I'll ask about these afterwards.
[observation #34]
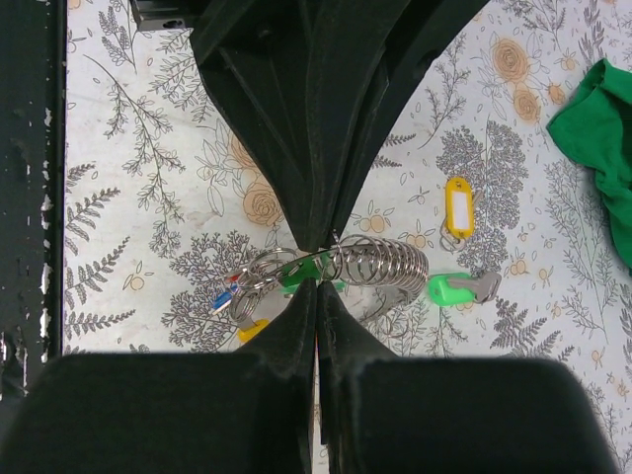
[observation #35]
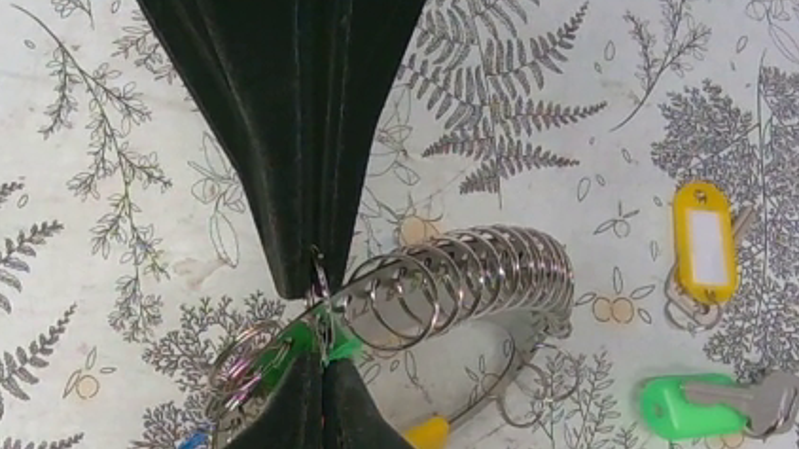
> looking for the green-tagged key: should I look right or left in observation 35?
right
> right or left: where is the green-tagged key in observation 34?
right
